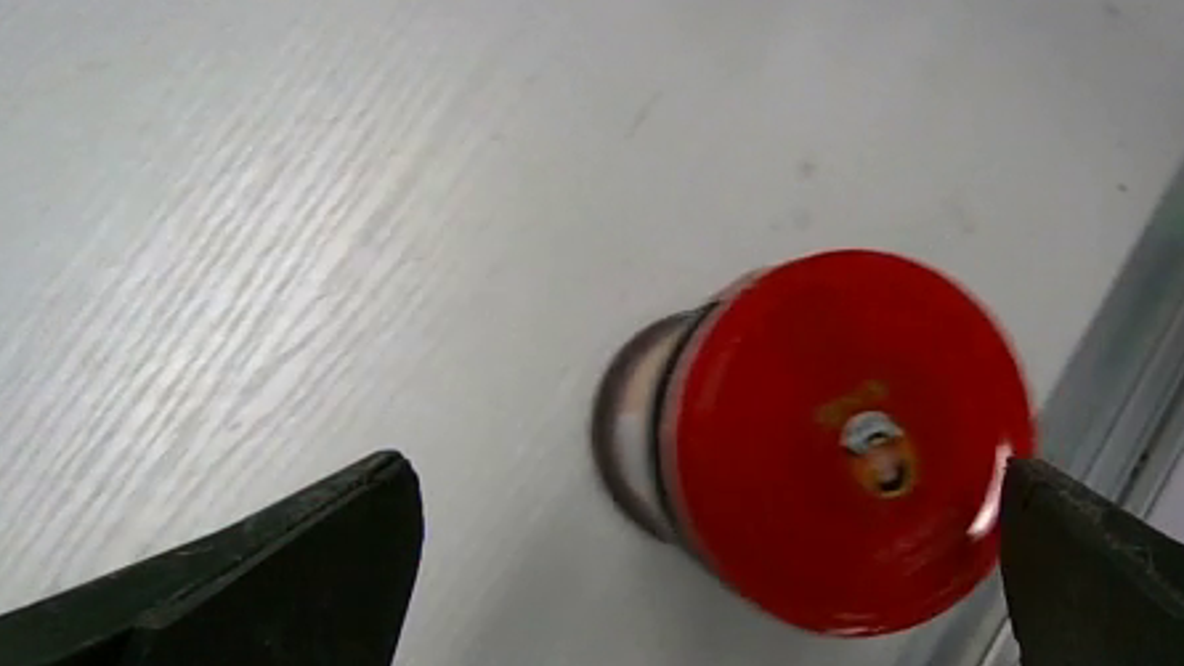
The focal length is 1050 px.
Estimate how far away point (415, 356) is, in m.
0.28
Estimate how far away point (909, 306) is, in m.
0.18
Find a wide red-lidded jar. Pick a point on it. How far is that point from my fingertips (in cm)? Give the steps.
Where the fingertips would meet: pixel (704, 480), depth ~ 14.9 cm
Wide red-lidded jar: pixel (811, 431), depth ~ 17.2 cm
Forward = object depth - fingertip depth = 17.2 - 14.9 = 2.3 cm
Right of the fingertips ~ 1.7 cm
Down from the fingertips ~ -0.6 cm
Distance = sqrt(forward**2 + right**2 + down**2) = sqrt(2.3**2 + 1.7**2 + (-0.6)**2) = 2.9 cm
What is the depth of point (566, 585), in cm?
29.3
